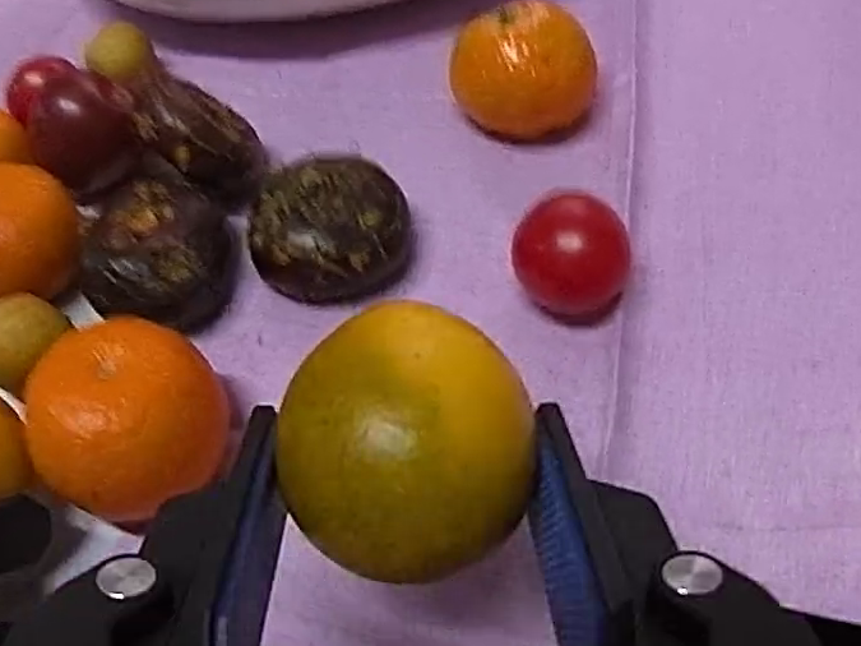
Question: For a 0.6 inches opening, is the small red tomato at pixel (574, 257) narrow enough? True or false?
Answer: False

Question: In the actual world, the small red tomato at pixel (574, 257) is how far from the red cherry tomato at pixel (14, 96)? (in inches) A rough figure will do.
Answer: 8 inches

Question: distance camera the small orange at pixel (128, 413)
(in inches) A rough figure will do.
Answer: 6 inches

